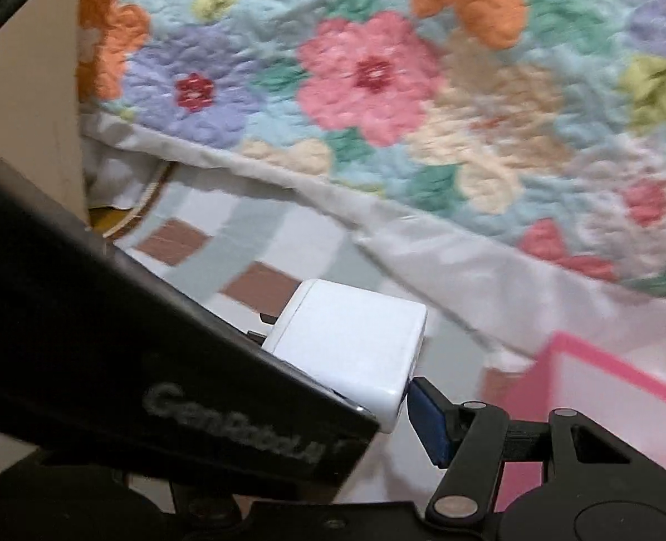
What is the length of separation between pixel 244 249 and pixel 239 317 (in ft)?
0.341

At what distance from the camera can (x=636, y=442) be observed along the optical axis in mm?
279

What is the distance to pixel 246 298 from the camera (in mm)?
403

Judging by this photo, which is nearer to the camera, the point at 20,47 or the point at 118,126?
the point at 20,47

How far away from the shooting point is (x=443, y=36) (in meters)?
0.338

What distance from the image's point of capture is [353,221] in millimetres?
450

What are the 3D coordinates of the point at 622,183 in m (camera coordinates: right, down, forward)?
(0.239, -0.076, 0.276)

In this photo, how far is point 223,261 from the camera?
443mm

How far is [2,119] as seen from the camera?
0.280 m

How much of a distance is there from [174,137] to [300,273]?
0.696ft

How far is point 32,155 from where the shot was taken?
33.2 centimetres

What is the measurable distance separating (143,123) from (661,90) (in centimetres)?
50.5

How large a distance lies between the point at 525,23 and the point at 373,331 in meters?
0.303

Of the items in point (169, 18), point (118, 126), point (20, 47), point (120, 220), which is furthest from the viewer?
point (120, 220)

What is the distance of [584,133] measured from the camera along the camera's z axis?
0.935ft

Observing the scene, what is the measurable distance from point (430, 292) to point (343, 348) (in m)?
0.308

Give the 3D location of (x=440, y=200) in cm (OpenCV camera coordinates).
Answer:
(10.7, -7.0, 40.0)

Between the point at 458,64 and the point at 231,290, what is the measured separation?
1.029ft

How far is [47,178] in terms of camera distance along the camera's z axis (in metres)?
0.364

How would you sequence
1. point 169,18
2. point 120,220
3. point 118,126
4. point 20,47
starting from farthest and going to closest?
point 120,220 > point 118,126 > point 169,18 > point 20,47

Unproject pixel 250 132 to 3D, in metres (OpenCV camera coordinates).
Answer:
(-0.089, -0.151, 0.428)

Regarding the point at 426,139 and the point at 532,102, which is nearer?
the point at 532,102

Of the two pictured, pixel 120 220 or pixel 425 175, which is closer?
pixel 425 175
